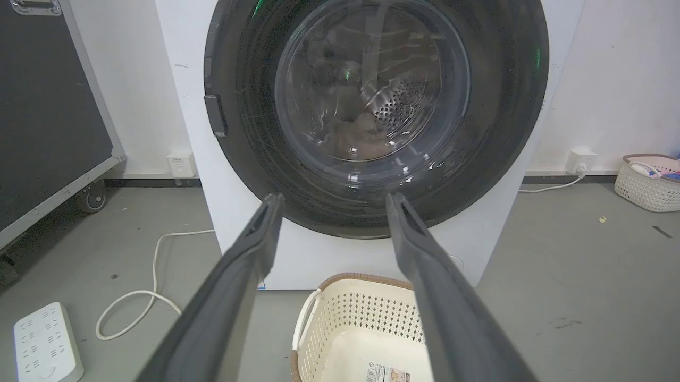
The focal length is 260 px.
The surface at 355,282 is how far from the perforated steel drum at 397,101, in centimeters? Roughly 36.0 centimeters
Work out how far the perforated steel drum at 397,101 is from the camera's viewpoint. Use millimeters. Roughly 448 millimeters
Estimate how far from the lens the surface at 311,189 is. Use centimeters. Roughly 46.7 centimeters
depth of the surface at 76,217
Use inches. Roughly 37.2 inches
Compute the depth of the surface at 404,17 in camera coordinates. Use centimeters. Roughly 36.6 centimeters
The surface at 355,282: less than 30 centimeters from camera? Nope
